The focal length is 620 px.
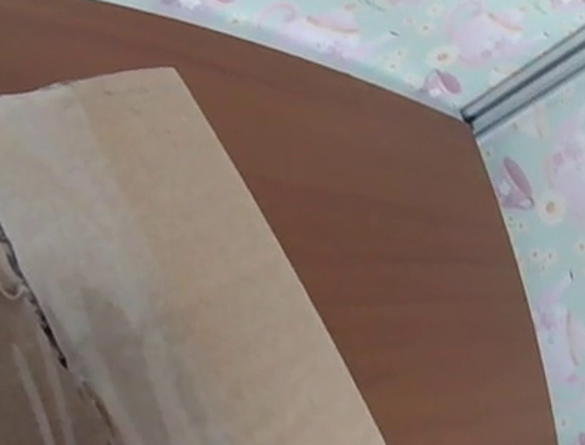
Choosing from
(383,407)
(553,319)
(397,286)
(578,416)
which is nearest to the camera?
(383,407)

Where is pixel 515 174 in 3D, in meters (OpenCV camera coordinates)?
(0.267, -0.061, 0.703)

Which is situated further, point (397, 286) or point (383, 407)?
point (397, 286)

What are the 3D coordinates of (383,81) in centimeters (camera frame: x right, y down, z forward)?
(9.8, -14.6, 63.3)

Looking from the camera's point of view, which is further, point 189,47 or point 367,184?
point 367,184

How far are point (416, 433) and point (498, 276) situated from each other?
0.736ft

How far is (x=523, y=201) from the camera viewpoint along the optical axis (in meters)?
0.69

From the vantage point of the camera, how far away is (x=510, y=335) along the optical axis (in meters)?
0.55

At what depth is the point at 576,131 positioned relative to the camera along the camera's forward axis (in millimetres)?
646

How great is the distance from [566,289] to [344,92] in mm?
339

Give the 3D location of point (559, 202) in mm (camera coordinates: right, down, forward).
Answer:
(307, -29, 659)

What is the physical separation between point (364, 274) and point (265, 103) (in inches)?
5.52

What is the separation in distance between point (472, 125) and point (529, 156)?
0.08 meters

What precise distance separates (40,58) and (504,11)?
444mm

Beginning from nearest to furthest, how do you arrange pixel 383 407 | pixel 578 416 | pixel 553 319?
pixel 383 407, pixel 578 416, pixel 553 319

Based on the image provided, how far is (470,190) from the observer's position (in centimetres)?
60.7

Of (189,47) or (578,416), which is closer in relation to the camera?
(189,47)

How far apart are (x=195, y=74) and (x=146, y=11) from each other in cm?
7.9

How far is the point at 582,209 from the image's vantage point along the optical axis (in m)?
0.64

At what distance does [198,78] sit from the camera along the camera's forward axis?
0.41 m

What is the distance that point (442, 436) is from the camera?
428mm

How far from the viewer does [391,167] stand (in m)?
0.52

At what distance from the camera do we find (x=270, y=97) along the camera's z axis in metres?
0.45
